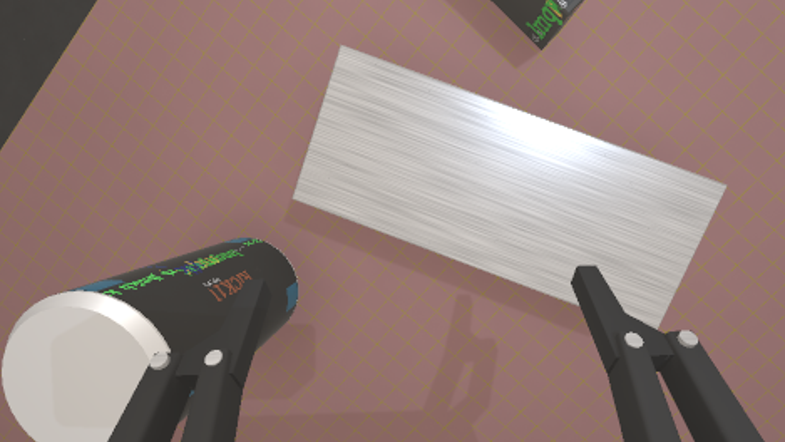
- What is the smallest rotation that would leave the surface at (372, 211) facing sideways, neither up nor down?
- 90 deg
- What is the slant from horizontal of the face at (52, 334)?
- 0 deg
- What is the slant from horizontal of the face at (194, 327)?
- 90 deg
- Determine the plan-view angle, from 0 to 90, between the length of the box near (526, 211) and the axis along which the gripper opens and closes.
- 23 deg
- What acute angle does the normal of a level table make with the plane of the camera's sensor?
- 79 deg
